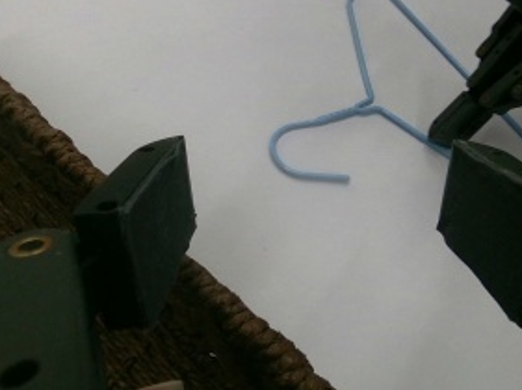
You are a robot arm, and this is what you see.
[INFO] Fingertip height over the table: 137 millimeters
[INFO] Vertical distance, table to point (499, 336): 0 millimeters
